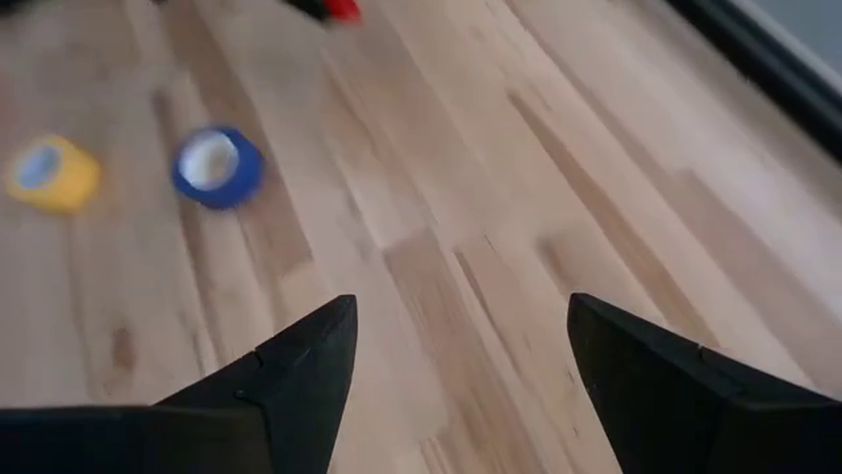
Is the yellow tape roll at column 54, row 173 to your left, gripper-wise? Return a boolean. True
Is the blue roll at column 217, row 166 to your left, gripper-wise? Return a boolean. True
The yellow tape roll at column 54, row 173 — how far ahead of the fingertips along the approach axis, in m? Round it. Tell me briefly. About 0.24 metres.
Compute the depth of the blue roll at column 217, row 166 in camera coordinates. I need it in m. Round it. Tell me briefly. 0.34 metres from the camera.
